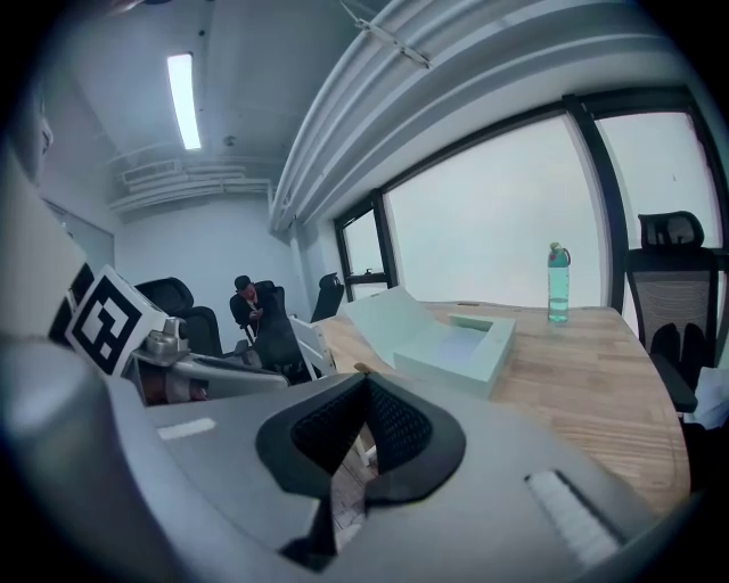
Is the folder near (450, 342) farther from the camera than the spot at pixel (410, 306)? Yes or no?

No.

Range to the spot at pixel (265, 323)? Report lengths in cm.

166.9 centimeters.

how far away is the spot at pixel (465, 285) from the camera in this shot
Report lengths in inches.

45.6 inches.

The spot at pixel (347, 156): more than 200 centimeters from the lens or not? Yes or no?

No.

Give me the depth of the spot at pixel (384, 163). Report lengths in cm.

111.6 centimeters.

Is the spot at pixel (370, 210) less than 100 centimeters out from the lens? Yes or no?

No.

